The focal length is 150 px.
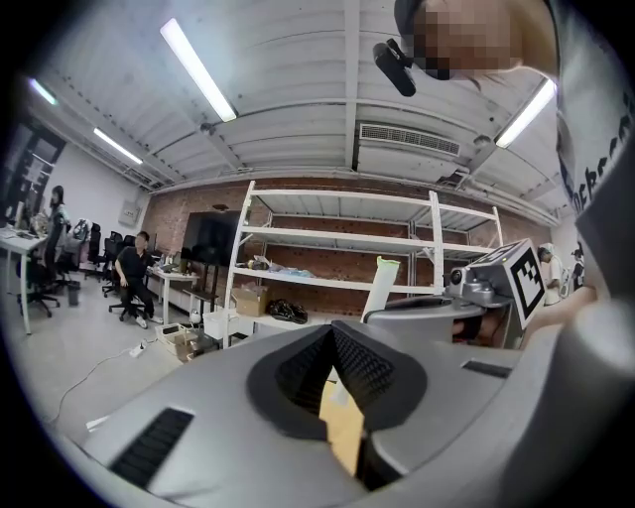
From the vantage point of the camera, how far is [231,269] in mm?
1287

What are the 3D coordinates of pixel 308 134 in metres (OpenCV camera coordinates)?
(-0.217, -1.537, 1.662)

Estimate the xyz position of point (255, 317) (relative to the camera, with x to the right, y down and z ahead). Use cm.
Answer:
(-59.1, 56.1, 115.3)

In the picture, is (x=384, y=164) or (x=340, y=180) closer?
(x=384, y=164)

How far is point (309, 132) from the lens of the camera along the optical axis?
162.8cm

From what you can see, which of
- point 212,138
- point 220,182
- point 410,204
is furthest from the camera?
point 220,182

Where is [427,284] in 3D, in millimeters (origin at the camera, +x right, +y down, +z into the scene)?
(1279, 410, 1639)

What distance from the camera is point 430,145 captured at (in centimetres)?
126.2

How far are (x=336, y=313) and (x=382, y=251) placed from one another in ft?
2.998

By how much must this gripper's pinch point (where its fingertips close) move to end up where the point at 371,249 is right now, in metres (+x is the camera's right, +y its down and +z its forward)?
(0.532, -0.077, 1.570)

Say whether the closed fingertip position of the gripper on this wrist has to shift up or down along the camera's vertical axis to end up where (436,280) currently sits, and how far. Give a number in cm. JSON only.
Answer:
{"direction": "down", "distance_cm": 19.0}

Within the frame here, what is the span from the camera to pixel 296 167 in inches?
79.19

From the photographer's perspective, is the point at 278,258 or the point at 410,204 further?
the point at 278,258

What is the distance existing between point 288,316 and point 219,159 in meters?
2.833

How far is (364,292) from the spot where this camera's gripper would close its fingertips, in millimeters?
1731

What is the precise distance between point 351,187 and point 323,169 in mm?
471

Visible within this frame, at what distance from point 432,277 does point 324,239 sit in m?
1.443

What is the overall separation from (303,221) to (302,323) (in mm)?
1283

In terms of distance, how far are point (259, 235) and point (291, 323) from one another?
3.155ft

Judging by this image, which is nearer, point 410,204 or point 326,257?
point 410,204

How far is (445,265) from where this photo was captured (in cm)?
164.2

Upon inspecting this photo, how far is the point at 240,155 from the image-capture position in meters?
2.054

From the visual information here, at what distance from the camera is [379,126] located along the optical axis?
49.21 inches

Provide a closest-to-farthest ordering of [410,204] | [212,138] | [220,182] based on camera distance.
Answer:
[410,204]
[212,138]
[220,182]

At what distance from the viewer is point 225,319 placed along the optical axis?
1.173 m

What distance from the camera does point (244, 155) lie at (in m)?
2.064

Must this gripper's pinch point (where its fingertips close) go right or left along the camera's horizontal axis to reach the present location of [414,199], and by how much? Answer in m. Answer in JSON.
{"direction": "right", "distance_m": 0.833}
